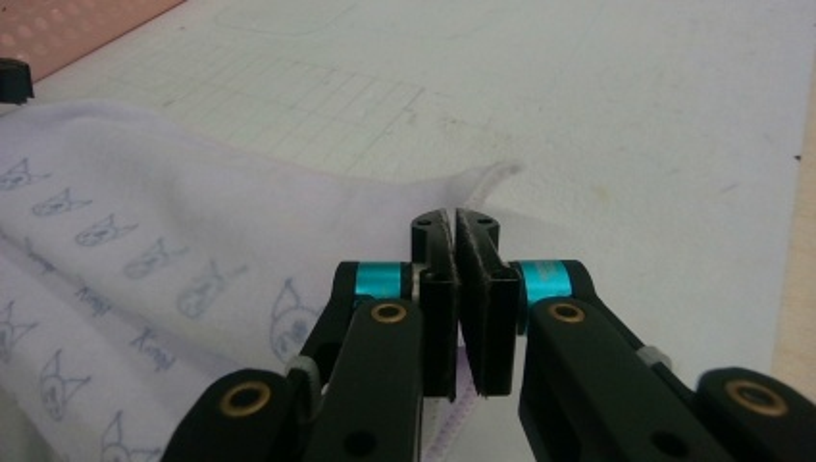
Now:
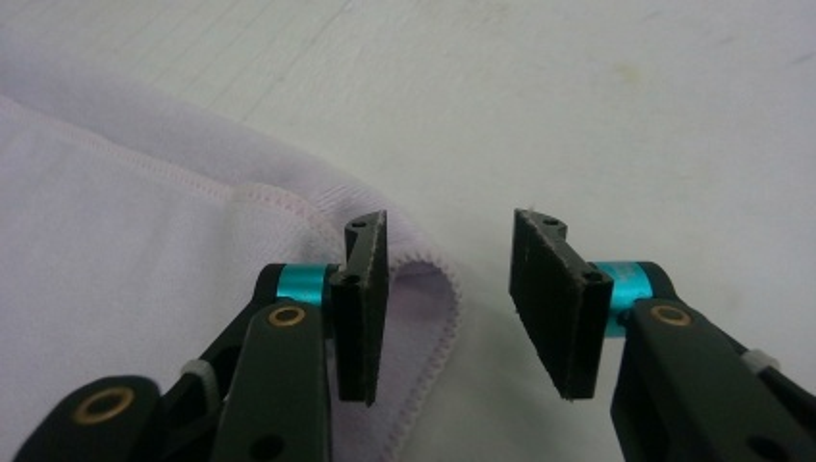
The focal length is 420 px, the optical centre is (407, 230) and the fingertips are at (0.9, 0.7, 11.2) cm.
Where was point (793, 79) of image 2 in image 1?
[723, 203]
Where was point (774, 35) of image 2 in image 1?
[709, 169]
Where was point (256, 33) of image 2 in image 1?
[317, 147]
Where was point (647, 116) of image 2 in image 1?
[615, 226]
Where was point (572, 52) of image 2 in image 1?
[559, 174]
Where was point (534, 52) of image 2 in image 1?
[530, 173]
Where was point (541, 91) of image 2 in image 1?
[536, 203]
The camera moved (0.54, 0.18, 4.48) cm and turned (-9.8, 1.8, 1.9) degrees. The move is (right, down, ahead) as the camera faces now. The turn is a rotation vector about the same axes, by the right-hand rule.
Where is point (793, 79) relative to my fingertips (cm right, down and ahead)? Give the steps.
In image 1: (723, 203)
Lens distortion: small
Without the rotation = (723, 203) rotated by (9.8, -1.8, -1.9) degrees = (709, 120)
Shift in x = 709 - 793 = -84 px
Pixels from centre = 709 - 407 = 302 px
Depth = (focal length × move right - pixels from centre × move ahead) / shift = (420 × 0.54 - 302 × 4.48) / (-84) = (226.8 - 1352.96) / (-84) = -1126.16 / (-84) = 13.4 cm
Right of the camera = (x - centre x) × depth / focal length = (793 - 407) × 13.4 / 420 = 12.3 cm
Down from the camera = (y - centre y) × depth / focal length = (79 - 230) × 13.4 / 420 = -4.8 cm
From the fingertips = (right, down, depth) - fingertips = (12.3, -4.8, 13.4) - (0.9, 0.7, 11.2) = (11.4, -5.5, 2.2) cm
If I closed now, would that point be between the fingertips? no
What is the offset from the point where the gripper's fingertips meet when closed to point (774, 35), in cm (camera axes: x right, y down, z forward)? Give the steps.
In image 1: (709, 169)
Lens distortion: small
Without the rotation = (709, 169) rotated by (9.8, -1.8, -1.9) degrees = (698, 85)
Shift in x = 698 - 774 = -76 px
Pixels from centre = 698 - 407 = 291 px
Depth = (focal length × move right - pixels from centre × move ahead) / shift = (420 × 0.54 - 291 × 4.48) / (-76) = (226.8 - 1303.68) / (-76) = -1076.88 / (-76) = 14.2 cm
Right of the camera = (x - centre x) × depth / focal length = (774 - 407) × 14.2 / 420 = 12.4 cm
Down from the camera = (y - centre y) × depth / focal length = (35 - 230) × 14.2 / 420 = -6.6 cm
From the fingertips = (right, down, depth) - fingertips = (12.4, -6.6, 14.2) - (0.9, 0.7, 11.2) = (11.5, -7.3, 3.0) cm
If I closed now, would that point be between the fingertips? no
